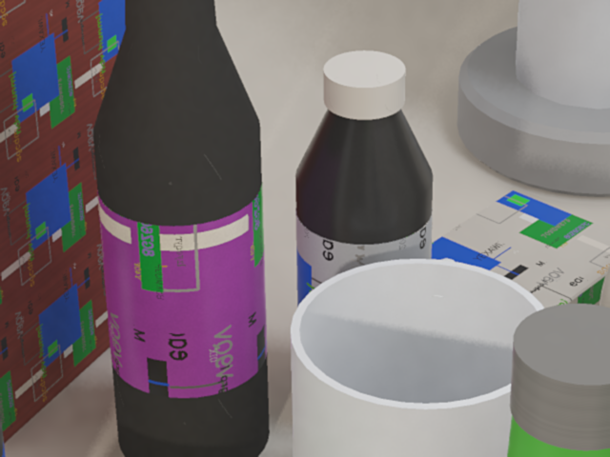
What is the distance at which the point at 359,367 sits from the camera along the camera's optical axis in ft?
2.308

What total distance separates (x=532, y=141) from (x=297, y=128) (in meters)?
0.132

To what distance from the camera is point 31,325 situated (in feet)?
2.432

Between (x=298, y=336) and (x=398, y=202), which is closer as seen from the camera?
(x=298, y=336)

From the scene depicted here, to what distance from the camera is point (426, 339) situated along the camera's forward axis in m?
0.703

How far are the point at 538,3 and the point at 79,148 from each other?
261 mm

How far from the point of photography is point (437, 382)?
712 millimetres

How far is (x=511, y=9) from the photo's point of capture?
1081mm

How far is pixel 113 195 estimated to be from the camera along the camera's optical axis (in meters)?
0.669

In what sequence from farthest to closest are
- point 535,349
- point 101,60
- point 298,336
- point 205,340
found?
point 101,60
point 205,340
point 298,336
point 535,349

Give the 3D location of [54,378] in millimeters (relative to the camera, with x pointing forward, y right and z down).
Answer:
(767, -101, 61)

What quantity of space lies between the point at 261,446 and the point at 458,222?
19.2cm

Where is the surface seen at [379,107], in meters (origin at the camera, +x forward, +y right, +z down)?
(0.685, 0.027, -0.044)

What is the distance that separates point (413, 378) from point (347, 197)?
7.5cm

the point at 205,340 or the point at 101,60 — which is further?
the point at 101,60

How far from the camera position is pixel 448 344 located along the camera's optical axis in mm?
702

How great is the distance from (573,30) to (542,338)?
1.651 ft

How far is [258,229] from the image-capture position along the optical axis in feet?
2.262

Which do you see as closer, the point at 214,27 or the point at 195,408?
the point at 214,27

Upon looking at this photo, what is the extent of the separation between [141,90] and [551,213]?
0.835 feet

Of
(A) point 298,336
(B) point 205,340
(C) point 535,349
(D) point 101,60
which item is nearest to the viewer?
(C) point 535,349

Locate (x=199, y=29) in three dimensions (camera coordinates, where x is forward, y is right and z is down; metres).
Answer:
(0.644, -0.036, -0.068)

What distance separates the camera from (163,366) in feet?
2.287
